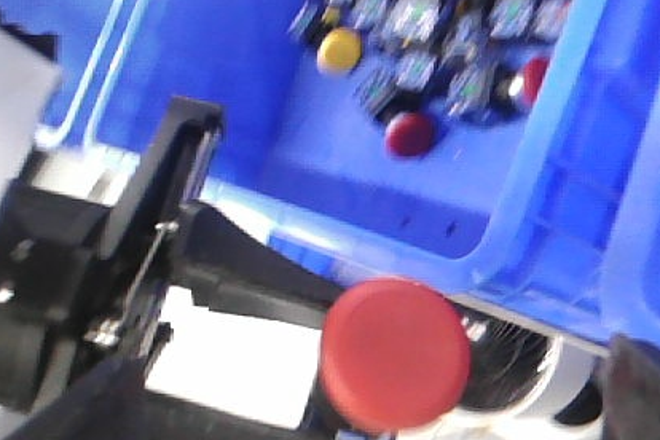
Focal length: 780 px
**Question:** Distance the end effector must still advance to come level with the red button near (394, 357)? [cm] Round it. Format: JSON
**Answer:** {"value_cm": 6}

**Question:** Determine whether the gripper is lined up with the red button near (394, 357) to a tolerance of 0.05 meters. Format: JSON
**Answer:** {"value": true}

